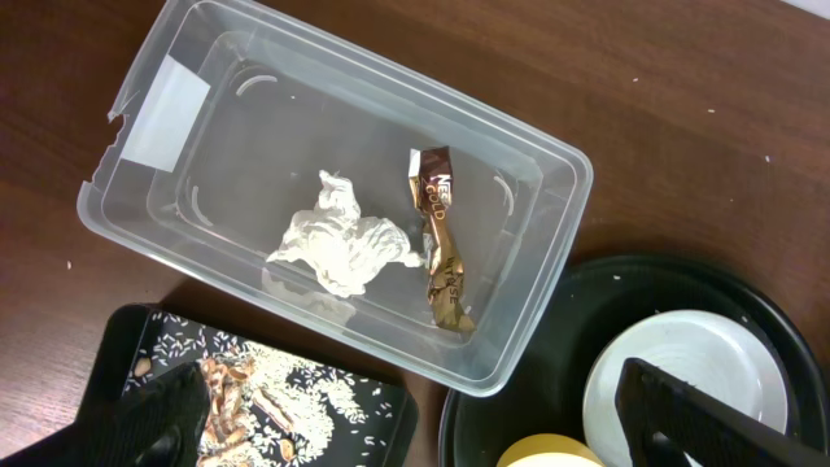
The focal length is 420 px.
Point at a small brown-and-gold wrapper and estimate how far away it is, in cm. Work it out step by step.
Location: (431, 167)
Endpoints: (426, 150), (453, 329)
Size in pixels = sqrt((453 - 426)^2 + (329 - 150)^2) = 181 px
Real size: about 15.1 cm
Distance from the camera = focal length * real size / size in pixels = 420 * 15.1 / 181 = 35.0 cm
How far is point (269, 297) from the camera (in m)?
0.296
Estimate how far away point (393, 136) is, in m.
0.385
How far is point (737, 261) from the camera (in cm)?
40.2
